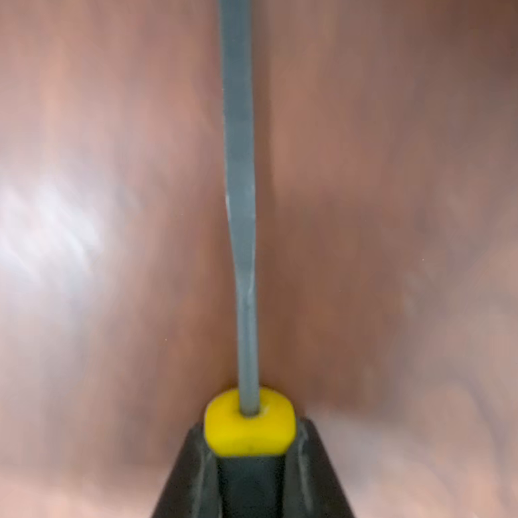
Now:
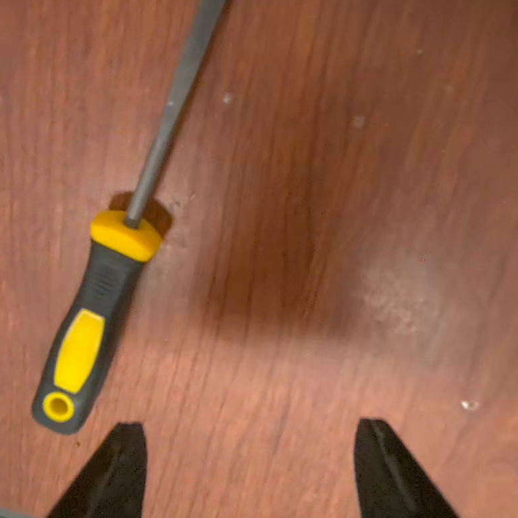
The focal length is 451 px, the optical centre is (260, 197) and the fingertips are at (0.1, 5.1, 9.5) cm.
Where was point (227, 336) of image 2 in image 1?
out of view
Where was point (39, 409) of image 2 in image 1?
out of view
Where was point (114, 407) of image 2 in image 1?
out of view
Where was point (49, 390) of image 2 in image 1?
out of view
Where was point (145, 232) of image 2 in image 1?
out of view
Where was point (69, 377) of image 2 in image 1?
out of view
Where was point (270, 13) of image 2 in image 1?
[3, 59]
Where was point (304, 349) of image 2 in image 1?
[83, 479]
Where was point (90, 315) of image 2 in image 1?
out of view
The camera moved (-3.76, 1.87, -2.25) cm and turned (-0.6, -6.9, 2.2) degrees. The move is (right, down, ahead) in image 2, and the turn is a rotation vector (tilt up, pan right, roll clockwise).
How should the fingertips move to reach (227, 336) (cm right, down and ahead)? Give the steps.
Same point in image 1: out of view, so can't triangulate
Depth by eye ≈ 12.7 cm
Right of the camera ≈ -0.9 cm
Down from the camera ≈ 3.6 cm
Offset = (right, down, depth) - fingertips = (-0.9, 3.6, 12.7) - (0.1, 5.1, 9.5) = (-1.0, -1.5, 3.2) cm
Between the fingers? no
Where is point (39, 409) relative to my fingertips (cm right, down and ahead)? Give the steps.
Same point in image 1: out of view, so can't triangulate
Depth by eye ≈ 12.3 cm
Right of the camera ≈ -6.0 cm
Down from the camera ≈ 5.4 cm
Offset = (right, down, depth) - fingertips = (-6.0, 5.4, 12.3) - (0.1, 5.1, 9.5) = (-6.1, 0.3, 2.8) cm
Between the fingers? no
